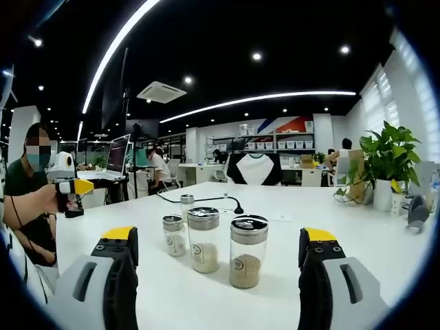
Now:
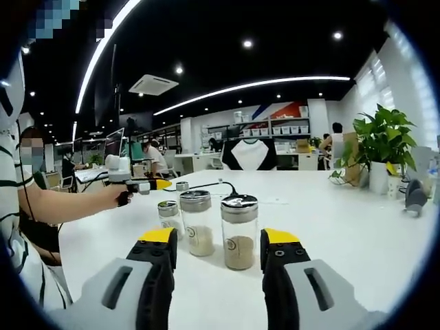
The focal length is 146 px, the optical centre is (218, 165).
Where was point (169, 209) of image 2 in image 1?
[174, 224]
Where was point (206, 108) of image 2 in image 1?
[212, 120]
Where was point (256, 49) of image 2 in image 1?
[264, 62]
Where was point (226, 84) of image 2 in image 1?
[233, 96]
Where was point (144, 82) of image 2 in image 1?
[153, 88]
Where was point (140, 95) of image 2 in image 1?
[148, 101]
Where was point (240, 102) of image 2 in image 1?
[246, 114]
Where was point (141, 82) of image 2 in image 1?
[149, 88]
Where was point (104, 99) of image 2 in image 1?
[112, 102]
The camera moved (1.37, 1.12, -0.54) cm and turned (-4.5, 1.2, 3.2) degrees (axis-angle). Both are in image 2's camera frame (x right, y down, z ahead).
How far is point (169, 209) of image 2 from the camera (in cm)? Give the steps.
Same point in image 1: (174, 224)
Lens distortion: too large to triangulate
Depth ≈ 27.5 cm
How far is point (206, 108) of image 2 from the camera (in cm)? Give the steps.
Same point in image 1: (212, 120)
Lens distortion: small
Corrected for the turn = (212, 120) rotated by (4.5, -1.2, -3.2) degrees = (206, 108)
Disparity in x = 206 - 206 = 0 px, too small to triangulate
Depth ≈ 567.5 cm
